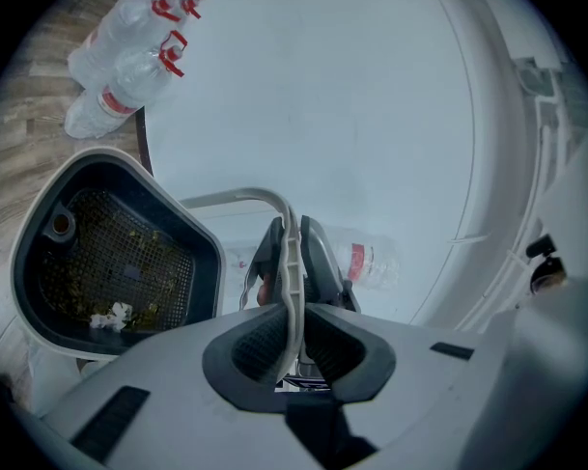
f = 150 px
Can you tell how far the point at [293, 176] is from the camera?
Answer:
0.44 m
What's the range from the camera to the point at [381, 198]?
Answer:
0.47 m
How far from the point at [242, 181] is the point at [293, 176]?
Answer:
0.16 m
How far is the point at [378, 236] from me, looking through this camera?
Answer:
0.52 m
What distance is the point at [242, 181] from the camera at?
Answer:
0.44 m
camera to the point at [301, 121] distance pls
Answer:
0.36 m
